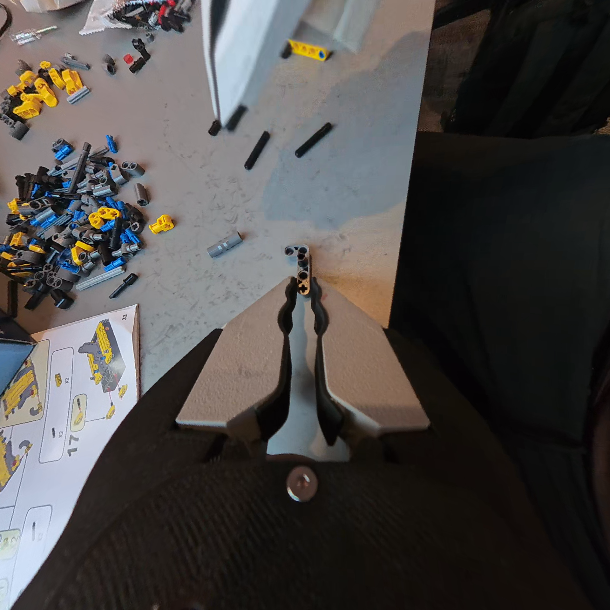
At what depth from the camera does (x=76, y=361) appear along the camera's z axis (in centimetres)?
17.6

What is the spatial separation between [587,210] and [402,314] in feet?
0.526

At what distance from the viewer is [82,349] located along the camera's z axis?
6.97 inches

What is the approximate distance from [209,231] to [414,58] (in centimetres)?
18.5

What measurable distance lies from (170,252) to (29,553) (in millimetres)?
188

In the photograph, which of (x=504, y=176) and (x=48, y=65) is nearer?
(x=504, y=176)

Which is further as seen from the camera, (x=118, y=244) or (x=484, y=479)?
(x=118, y=244)

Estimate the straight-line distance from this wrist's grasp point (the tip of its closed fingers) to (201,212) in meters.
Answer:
0.097

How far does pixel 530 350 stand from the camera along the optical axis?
0.207 m

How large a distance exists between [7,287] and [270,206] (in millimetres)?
228

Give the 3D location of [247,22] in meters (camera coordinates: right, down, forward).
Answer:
(-0.020, -0.098, 0.089)

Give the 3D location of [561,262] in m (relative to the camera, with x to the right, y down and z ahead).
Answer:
(0.199, -0.033, 0.198)

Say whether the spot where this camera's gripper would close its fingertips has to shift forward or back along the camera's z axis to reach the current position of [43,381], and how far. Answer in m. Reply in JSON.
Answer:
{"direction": "forward", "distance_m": 0.025}

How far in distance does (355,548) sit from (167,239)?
20.1 centimetres

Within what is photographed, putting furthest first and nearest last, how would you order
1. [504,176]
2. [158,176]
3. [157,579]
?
[504,176], [158,176], [157,579]

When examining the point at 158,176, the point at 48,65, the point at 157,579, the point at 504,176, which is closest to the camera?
the point at 157,579

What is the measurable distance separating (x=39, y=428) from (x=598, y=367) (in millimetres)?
397

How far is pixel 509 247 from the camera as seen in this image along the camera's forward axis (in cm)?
21.3

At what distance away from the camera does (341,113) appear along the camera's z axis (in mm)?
179

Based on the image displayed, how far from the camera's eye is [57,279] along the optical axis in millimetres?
189

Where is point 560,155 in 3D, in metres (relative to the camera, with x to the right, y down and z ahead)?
(0.212, -0.124, 0.212)

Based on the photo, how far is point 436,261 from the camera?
0.807ft

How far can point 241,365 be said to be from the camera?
0.080 metres

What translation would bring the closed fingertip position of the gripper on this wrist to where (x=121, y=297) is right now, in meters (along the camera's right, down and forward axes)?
(-0.130, 0.010, 0.030)

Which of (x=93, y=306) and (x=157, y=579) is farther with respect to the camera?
(x=93, y=306)

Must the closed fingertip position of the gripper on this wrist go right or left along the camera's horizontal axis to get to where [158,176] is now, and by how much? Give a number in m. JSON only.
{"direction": "left", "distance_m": 0.116}

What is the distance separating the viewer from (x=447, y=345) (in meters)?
0.254
